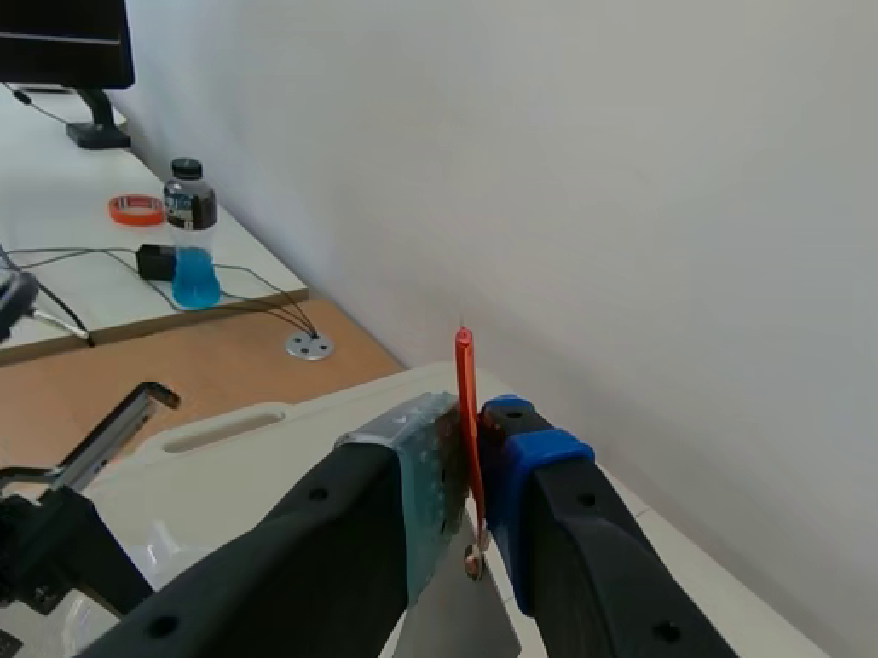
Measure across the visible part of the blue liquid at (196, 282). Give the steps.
Real span ≈ 9.4 cm
Opposite edges: (196, 248), (196, 309)
Span in pixels = 309 - 248 = 61 px
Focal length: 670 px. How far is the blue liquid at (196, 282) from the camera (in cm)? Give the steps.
Distance from the camera = focal length · real span / span in pixels = 670 · 9.4 / 61 = 103.2 cm
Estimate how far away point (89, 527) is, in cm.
20.1
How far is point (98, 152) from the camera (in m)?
1.36
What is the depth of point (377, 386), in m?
0.66
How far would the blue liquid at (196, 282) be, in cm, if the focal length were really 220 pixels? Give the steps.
Distance from the camera = focal length · real span / span in pixels = 220 · 9.4 / 61 = 33.9 cm
